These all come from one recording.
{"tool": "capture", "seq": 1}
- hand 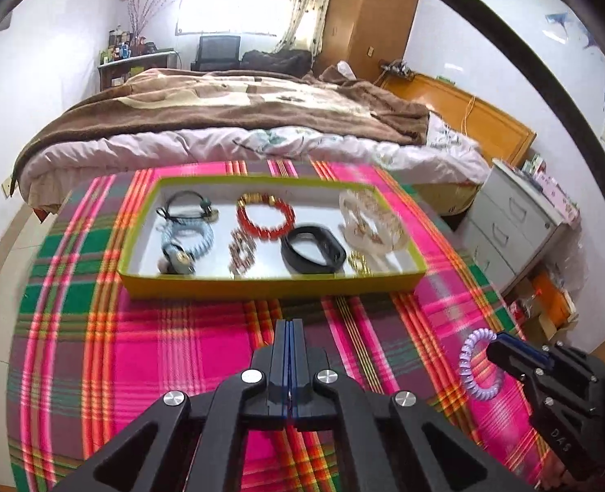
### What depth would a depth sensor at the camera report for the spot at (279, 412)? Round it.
6 centimetres

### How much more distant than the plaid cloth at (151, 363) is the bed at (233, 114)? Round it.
55 centimetres

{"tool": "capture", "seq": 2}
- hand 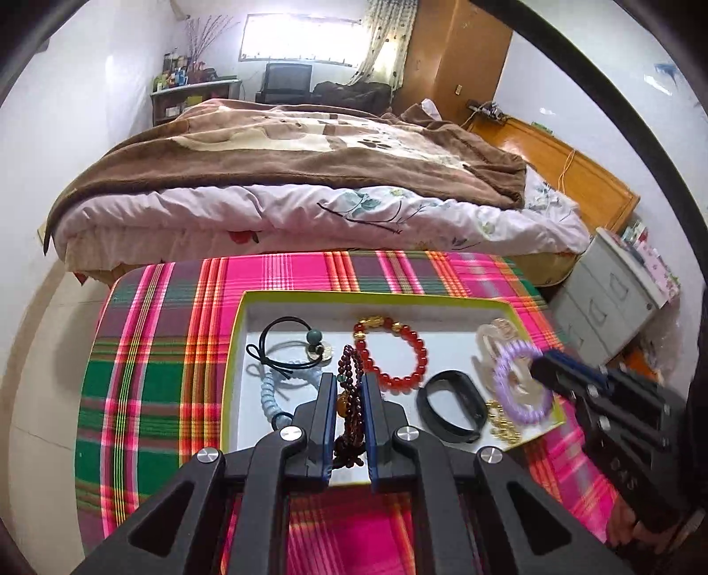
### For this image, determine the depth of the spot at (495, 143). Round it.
148 centimetres

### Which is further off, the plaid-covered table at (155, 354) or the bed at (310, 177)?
the bed

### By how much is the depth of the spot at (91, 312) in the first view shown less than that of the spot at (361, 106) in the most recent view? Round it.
164 centimetres

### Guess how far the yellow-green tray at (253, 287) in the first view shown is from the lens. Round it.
19 centimetres

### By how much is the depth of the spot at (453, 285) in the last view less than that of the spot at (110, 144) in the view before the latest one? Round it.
13 centimetres

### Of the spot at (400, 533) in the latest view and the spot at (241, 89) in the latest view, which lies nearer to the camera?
the spot at (400, 533) in the latest view

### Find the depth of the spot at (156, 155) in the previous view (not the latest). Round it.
51 centimetres

